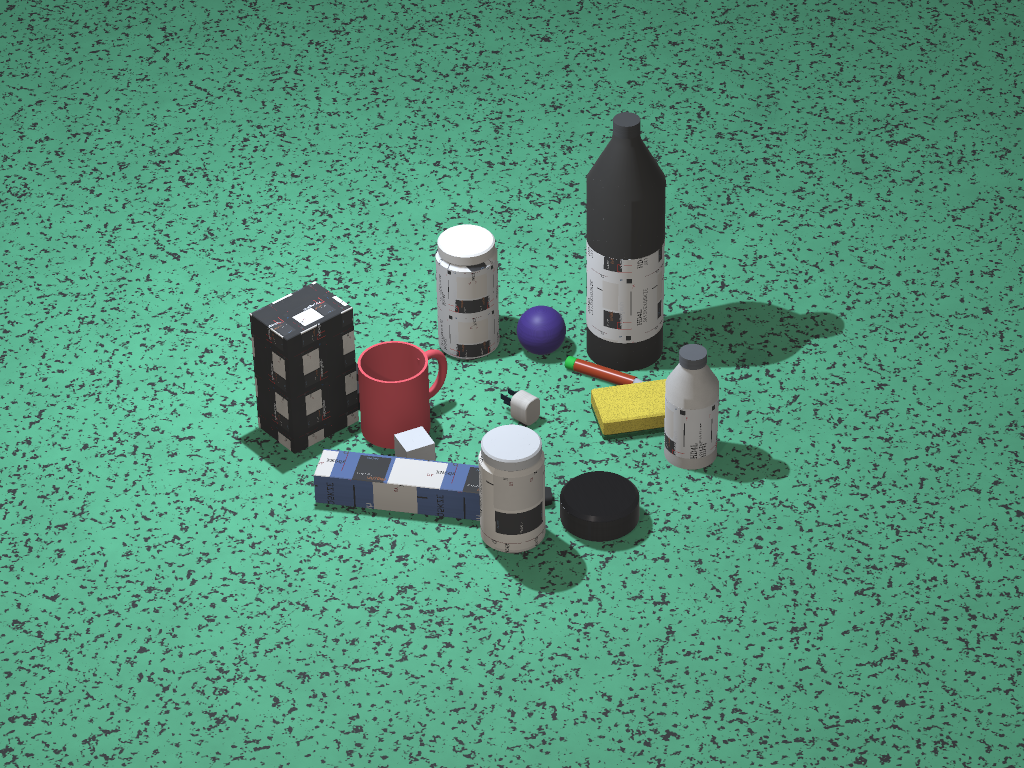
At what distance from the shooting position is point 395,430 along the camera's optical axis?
3.46m

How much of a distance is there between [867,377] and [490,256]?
1.477 feet

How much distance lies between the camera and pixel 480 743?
3.10m

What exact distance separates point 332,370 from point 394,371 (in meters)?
0.09

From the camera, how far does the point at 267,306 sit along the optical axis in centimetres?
342.0

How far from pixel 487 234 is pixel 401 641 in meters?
0.55

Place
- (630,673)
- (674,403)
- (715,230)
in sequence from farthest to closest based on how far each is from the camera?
(715,230)
(674,403)
(630,673)

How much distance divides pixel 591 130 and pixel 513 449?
82.9 cm

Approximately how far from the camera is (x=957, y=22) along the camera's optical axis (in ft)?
13.74

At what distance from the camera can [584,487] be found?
335.6 cm

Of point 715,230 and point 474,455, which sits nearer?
point 474,455

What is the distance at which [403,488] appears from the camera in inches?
132.34

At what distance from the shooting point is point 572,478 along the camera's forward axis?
337.3 cm

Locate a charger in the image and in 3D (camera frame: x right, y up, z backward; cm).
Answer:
(523, 406), at (1.3, -2.5, -348.3)

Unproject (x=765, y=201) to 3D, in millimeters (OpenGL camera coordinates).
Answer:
(311, 224, -3852)

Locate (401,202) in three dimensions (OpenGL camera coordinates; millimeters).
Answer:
(-136, 223, -3862)

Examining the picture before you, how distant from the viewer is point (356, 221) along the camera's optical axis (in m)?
3.83

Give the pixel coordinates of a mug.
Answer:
(396, 389)

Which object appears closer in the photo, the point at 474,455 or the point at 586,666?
the point at 586,666
